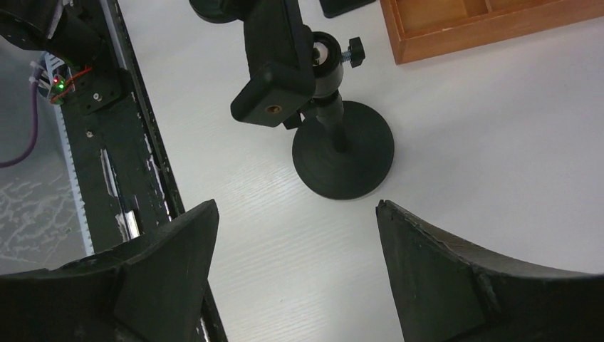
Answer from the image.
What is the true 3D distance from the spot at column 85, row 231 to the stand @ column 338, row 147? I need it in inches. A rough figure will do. It's about 14 in.
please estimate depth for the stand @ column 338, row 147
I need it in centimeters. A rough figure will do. Depth: 32 cm.
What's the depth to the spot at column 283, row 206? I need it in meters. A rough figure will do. Around 0.35 m.
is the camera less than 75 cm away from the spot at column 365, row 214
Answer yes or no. yes
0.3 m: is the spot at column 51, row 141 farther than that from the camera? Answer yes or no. yes
